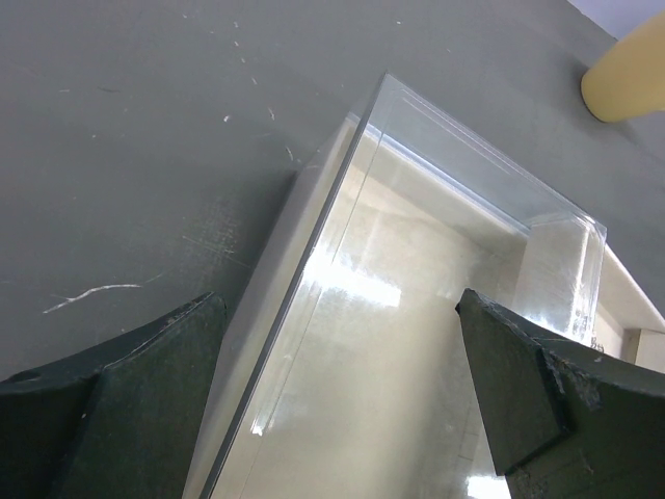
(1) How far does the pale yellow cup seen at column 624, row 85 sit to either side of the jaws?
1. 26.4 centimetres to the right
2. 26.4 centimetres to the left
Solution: 1
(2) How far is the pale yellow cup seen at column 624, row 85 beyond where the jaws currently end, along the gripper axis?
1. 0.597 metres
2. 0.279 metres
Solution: 2
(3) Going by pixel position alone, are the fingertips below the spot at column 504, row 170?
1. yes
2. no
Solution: 1
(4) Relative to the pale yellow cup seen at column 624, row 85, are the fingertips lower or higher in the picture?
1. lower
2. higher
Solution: 1
